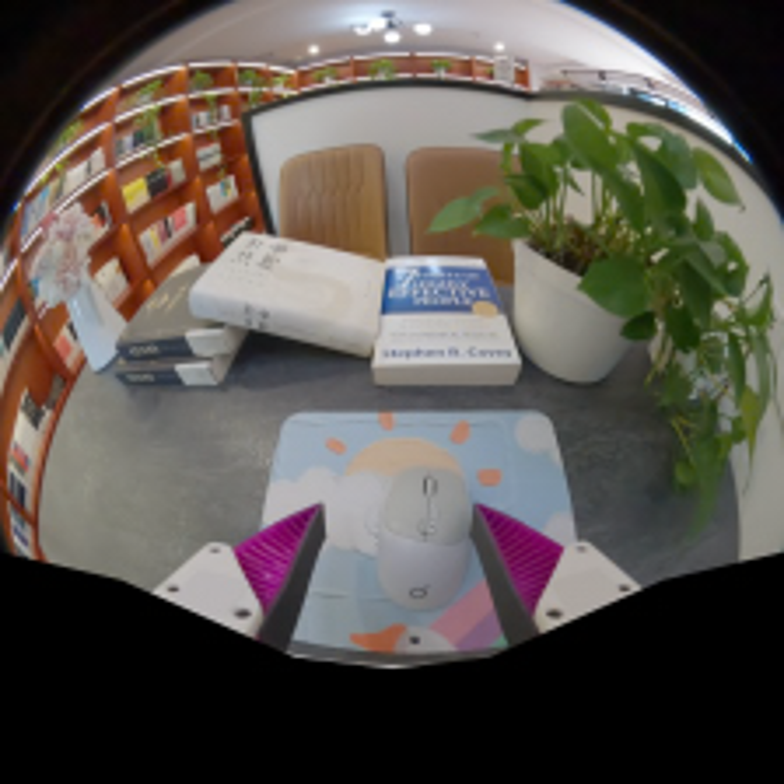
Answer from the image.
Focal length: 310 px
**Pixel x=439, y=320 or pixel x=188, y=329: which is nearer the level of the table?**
pixel x=439, y=320

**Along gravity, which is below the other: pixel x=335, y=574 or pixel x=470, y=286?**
pixel x=335, y=574

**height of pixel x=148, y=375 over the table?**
2.3 cm

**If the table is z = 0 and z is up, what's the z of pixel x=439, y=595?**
2.1 cm

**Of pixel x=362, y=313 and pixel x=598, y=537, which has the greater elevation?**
pixel x=362, y=313

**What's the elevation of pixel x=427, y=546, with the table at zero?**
4.2 cm

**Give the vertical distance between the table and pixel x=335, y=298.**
5.3 cm

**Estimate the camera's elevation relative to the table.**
23.3 cm

